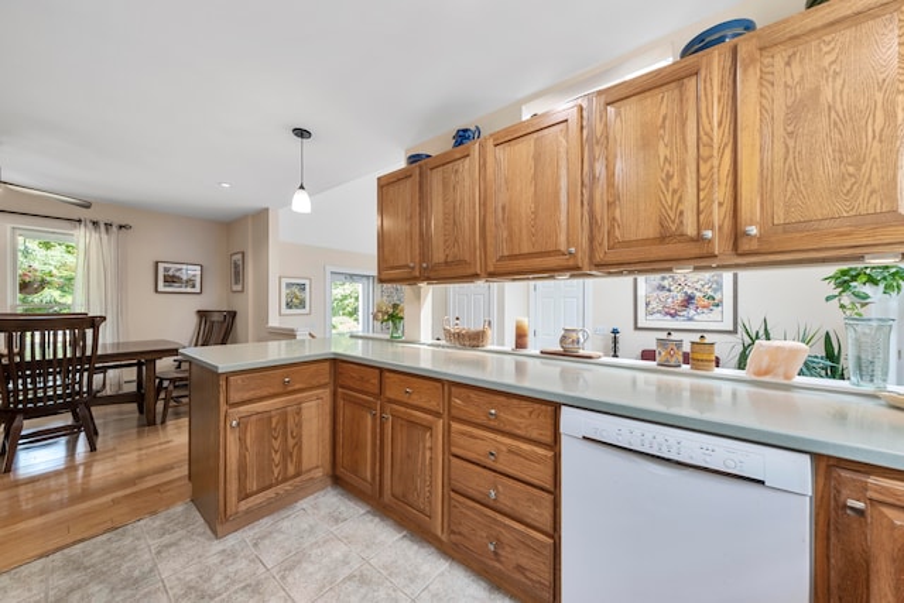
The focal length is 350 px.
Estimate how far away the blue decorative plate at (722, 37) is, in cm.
123.9
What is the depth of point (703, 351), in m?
1.500
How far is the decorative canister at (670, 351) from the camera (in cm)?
158.3
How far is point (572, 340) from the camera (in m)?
1.931
